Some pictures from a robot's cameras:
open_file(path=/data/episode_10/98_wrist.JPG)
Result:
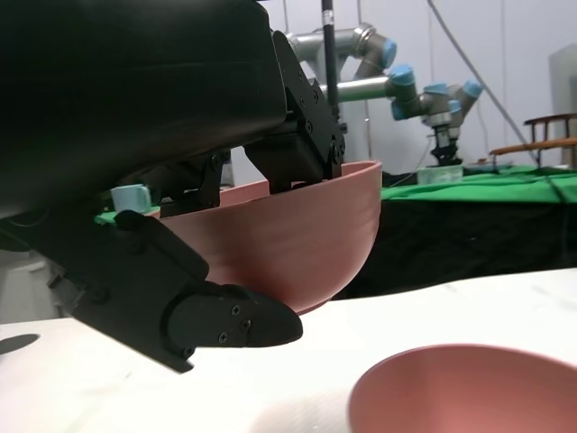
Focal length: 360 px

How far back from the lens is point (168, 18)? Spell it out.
Seven centimetres.
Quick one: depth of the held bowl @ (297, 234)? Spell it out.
Thirteen centimetres.
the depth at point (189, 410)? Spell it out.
Twenty-seven centimetres.
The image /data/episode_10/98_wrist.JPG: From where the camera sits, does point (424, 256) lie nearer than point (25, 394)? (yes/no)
No.
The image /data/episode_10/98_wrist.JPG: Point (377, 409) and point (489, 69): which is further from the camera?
Point (489, 69).
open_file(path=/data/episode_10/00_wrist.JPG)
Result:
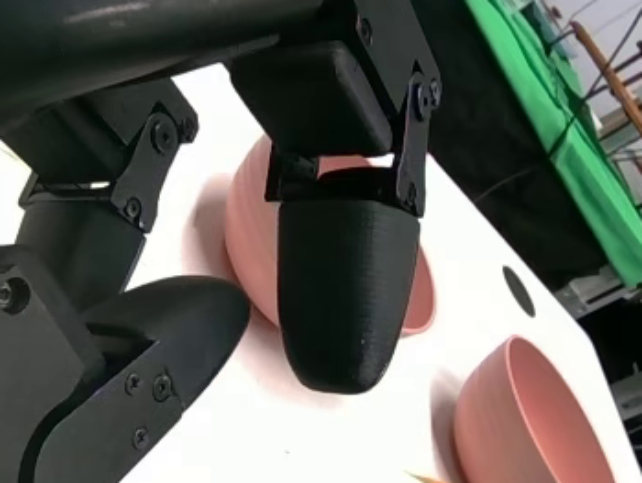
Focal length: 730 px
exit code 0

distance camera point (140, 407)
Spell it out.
Ten centimetres.
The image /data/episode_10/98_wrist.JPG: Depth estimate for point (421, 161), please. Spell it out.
One hundred eighty-eight centimetres.
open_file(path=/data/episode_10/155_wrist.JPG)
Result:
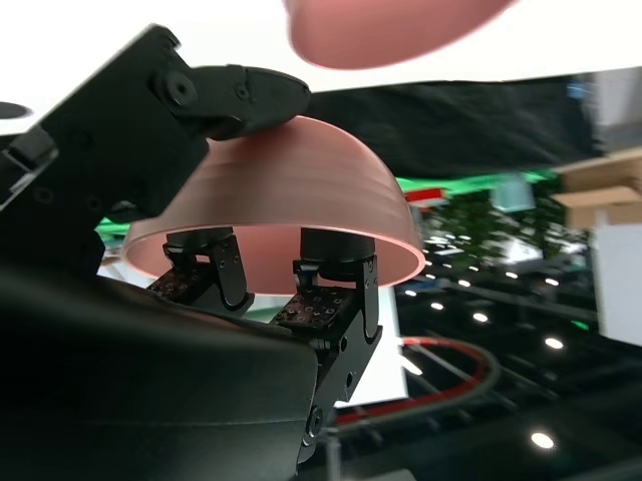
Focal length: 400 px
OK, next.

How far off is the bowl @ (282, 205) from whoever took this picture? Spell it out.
Twelve centimetres.
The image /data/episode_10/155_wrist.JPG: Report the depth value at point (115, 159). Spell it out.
Seven centimetres.
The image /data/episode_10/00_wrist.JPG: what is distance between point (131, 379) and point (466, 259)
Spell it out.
Fifty-seven centimetres.
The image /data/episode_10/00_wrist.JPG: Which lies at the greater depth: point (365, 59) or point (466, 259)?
Point (466, 259).
